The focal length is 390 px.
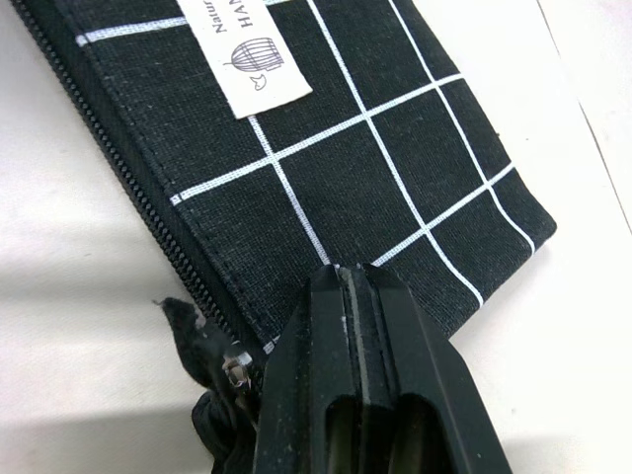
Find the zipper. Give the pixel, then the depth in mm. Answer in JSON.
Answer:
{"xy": [141, 198], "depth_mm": 92}

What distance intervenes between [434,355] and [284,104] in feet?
0.26

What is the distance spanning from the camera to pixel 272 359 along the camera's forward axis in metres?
0.06

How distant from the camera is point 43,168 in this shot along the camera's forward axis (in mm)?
102

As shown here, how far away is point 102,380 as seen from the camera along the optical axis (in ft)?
0.33

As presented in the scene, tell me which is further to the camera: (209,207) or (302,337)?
(209,207)

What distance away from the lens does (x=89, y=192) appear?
10.6cm

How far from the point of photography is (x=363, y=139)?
0.12m

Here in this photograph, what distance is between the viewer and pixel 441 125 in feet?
0.47

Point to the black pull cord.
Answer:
[202, 350]

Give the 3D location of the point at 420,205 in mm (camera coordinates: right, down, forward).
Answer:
(36, -10, 128)

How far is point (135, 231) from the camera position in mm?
109

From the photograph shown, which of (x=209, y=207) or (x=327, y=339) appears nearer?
(x=327, y=339)

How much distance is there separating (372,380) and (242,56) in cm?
9.3

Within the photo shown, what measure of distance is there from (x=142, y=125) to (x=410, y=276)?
0.08m

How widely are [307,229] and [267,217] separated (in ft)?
0.04

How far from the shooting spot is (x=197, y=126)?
0.323 feet

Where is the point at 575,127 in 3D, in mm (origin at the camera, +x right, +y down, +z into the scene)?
(168, -69, 245)
